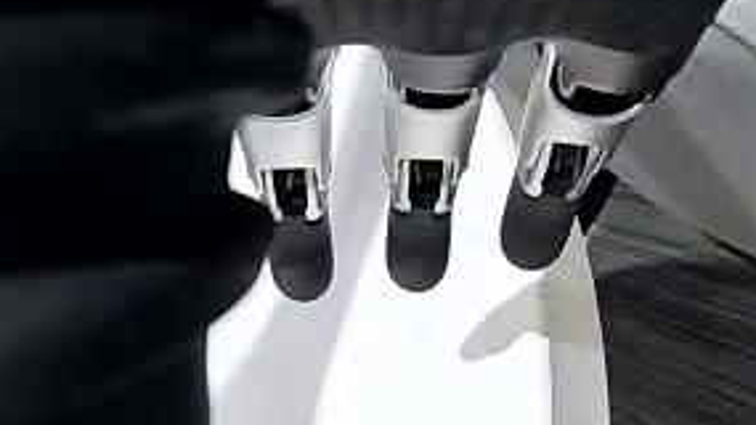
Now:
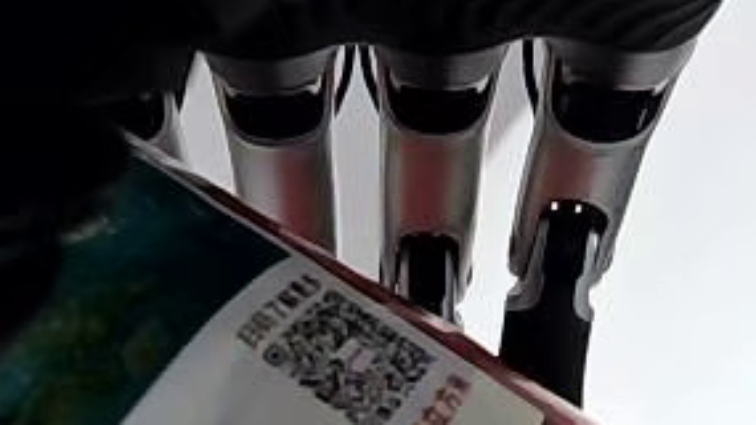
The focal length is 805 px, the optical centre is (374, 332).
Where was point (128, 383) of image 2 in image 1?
moved
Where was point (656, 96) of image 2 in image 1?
on the gripper
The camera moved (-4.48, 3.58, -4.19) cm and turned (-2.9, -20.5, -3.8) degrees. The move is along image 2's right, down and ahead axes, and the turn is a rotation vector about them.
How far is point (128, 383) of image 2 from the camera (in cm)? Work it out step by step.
In image 1: it moved, so can't triangulate
Depth by eye: about 7.0 cm
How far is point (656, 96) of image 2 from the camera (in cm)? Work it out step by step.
In image 1: it moves with the camera, so can't triangulate
Depth by eye: about 11.8 cm
